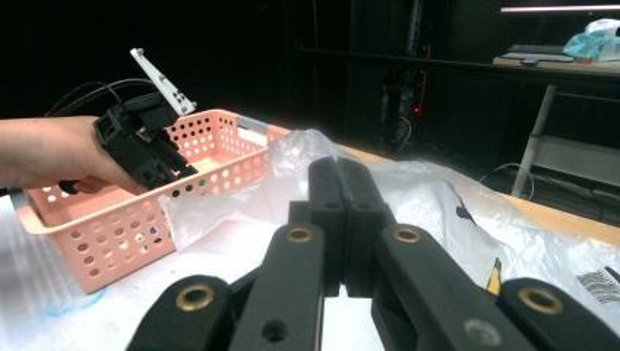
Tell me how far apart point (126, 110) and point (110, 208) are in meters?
0.10

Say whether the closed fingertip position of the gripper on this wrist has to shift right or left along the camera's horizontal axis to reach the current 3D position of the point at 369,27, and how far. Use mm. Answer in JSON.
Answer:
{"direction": "right", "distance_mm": 259}

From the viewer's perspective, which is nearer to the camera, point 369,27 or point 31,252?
point 31,252

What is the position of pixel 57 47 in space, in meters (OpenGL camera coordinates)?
(-0.727, 0.369, -0.912)

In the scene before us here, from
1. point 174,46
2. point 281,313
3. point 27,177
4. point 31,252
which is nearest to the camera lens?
point 281,313

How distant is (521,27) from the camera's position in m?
1.55

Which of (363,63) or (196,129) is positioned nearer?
(196,129)

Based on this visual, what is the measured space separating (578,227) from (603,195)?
5.373ft

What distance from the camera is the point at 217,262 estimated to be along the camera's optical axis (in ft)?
1.09

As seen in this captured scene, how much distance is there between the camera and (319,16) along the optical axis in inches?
55.58

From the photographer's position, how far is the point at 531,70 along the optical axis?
0.87 m

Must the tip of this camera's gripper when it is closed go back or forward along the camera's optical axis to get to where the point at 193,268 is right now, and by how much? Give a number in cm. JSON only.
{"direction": "forward", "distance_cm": 21.4}

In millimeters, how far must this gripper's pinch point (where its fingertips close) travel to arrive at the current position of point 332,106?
1477

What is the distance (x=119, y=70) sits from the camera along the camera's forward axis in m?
1.05

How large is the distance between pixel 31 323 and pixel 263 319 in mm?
337

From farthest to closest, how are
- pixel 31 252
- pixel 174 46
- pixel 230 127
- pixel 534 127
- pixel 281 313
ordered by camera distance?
pixel 534 127
pixel 174 46
pixel 230 127
pixel 31 252
pixel 281 313

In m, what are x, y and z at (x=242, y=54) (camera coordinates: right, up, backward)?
(-0.307, 0.550, -1.448)

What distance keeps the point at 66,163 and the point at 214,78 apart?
115.7 centimetres

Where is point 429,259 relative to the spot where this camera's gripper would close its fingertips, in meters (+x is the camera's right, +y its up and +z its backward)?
(0.015, -0.010, 0.048)

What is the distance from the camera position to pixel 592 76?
78.6 centimetres

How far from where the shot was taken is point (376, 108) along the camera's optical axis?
66.38 inches

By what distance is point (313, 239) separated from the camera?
0.234 feet

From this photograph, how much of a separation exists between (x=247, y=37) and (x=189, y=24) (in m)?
0.32

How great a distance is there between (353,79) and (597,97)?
976 mm

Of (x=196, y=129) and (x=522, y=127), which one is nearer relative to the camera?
(x=196, y=129)

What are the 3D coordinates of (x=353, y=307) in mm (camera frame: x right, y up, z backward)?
(37, -113, -271)

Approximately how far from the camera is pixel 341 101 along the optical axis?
1498 mm
